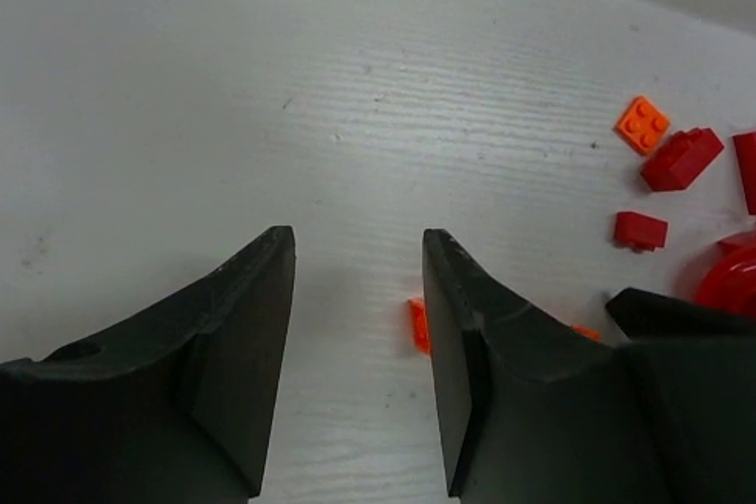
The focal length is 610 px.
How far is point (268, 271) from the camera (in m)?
0.116
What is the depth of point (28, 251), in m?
0.172
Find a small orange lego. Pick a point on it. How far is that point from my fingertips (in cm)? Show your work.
Where the fingertips would meet: at (364, 235), depth ≈ 14.9 cm
Small orange lego: at (643, 126), depth ≈ 22.1 cm
Ahead = object depth − fingertip depth = 22.1 − 14.9 = 7.2 cm
Right of the fingertips ≈ 10.0 cm
Down from the fingertips ≈ -3.2 cm
Total distance = √(ahead² + right² + down²) = √(7.2² + 10.0² + (-3.2)²) = 12.7 cm
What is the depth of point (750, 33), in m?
0.239
